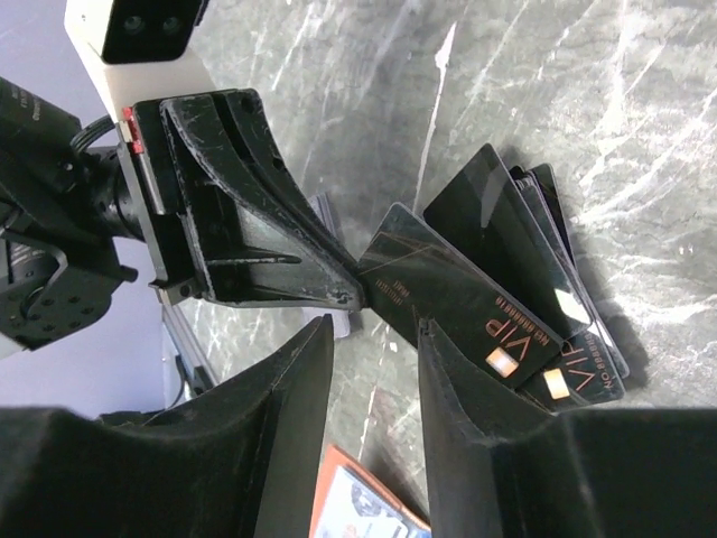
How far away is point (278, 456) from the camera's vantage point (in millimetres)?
81

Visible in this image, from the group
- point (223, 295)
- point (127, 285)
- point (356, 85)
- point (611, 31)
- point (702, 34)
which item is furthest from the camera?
point (127, 285)

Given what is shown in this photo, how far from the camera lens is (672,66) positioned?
0.478ft

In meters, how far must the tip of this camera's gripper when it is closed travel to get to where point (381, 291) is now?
0.068

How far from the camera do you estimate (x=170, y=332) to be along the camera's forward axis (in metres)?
0.805

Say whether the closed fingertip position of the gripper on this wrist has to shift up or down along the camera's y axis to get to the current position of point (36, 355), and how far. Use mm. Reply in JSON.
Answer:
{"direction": "down", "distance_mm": 111}

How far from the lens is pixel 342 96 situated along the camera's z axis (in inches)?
12.08

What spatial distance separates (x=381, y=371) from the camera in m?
0.307

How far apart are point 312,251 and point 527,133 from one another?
0.105 metres

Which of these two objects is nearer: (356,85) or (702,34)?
(702,34)

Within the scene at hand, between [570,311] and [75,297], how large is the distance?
284 mm

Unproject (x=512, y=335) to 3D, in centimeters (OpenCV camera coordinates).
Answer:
(6.0, 2.6, 18.5)

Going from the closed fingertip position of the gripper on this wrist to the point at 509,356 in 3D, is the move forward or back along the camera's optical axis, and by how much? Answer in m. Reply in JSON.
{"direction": "forward", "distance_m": 0.037}

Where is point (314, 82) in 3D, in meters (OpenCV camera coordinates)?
(-0.030, -0.127, 0.334)

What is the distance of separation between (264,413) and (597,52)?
0.166 metres

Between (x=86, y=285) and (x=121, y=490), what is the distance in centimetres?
29.4

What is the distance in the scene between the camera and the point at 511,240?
19.4 centimetres

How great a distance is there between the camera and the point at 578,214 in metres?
0.179

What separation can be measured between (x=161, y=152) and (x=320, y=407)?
0.503 ft

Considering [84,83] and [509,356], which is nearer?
[509,356]

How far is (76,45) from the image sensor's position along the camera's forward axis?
219 millimetres

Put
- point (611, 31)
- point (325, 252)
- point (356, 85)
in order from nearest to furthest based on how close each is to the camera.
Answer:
point (611, 31) < point (325, 252) < point (356, 85)

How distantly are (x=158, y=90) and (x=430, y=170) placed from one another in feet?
0.441

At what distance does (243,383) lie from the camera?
9.3cm

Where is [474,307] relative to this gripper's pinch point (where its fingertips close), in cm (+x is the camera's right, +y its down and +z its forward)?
(4.2, -0.3, 4.3)

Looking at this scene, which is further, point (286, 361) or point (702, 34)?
point (702, 34)

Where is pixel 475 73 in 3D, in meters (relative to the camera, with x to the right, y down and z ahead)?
(0.053, -0.087, 0.213)
